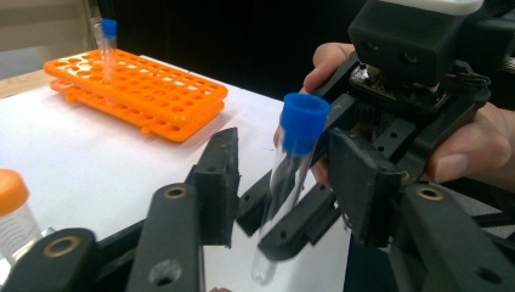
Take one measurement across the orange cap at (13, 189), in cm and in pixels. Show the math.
Actual span ≈ 1.6 cm
Opposite edges: (13, 172), (13, 209)
Span in pixels = 209 - 172 = 37 px
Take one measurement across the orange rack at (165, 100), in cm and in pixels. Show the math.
Actual span ≈ 24.9 cm
Opposite edges: (46, 63), (212, 118)
Span in pixels = sqrt((212 - 46)^2 + (118 - 63)^2) = 175 px
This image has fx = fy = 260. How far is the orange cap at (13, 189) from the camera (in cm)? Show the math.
Distance from the camera = focal length * actual span / span in pixels = 260 * 1.6 / 37 = 11.2 cm
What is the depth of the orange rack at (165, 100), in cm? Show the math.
Distance from the camera = focal length * actual span / span in pixels = 260 * 24.9 / 175 = 37.0 cm
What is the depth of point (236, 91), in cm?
50.6
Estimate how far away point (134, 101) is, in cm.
33.6
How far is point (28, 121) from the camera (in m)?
0.34
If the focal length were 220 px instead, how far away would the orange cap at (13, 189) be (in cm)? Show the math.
Distance from the camera = focal length * actual span / span in pixels = 220 * 1.6 / 37 = 9.5 cm
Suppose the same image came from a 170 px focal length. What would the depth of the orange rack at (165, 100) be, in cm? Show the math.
Distance from the camera = focal length * actual span / span in pixels = 170 * 24.9 / 175 = 24.2 cm
